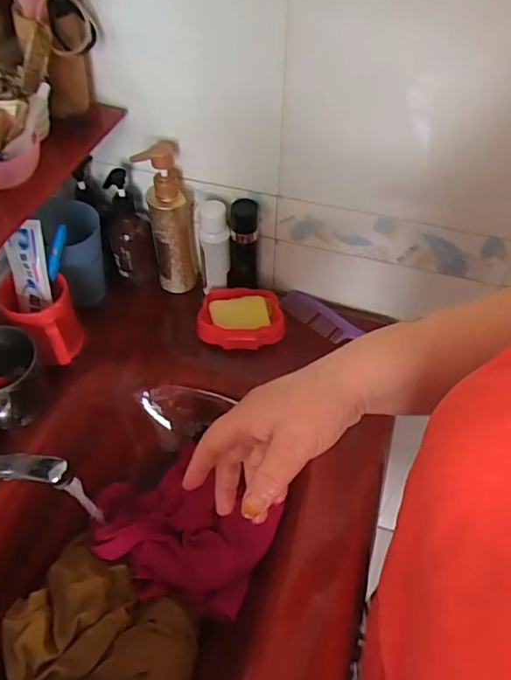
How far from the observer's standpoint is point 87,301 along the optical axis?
0.764m

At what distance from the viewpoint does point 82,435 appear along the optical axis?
700mm

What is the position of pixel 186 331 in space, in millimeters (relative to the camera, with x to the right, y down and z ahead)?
(-107, -13, 814)

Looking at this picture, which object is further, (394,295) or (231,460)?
(394,295)

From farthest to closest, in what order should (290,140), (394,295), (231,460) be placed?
1. (394,295)
2. (290,140)
3. (231,460)

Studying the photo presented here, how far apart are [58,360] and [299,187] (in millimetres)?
378

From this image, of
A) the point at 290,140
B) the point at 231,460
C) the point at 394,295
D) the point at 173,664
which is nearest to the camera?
the point at 231,460

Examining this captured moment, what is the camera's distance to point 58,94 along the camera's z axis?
0.576 m

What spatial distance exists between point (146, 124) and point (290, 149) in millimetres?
187

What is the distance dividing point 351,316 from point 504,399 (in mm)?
545

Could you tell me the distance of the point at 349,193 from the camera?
2.086ft

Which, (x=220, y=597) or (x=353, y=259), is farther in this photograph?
(x=353, y=259)

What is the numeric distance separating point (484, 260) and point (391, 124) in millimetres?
214

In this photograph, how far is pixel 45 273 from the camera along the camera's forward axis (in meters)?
0.640

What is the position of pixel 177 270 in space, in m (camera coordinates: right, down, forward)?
(-0.113, -0.100, 0.753)

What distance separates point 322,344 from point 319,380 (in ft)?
1.306

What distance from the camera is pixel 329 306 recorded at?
785mm

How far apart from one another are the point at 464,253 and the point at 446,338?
0.327m

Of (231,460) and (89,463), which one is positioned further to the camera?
(89,463)

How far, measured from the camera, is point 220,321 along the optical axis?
29.96 inches

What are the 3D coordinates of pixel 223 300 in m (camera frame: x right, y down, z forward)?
(-0.046, -0.057, 0.753)

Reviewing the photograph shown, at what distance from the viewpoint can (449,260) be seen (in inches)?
26.06

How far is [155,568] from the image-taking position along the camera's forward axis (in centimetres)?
59.6
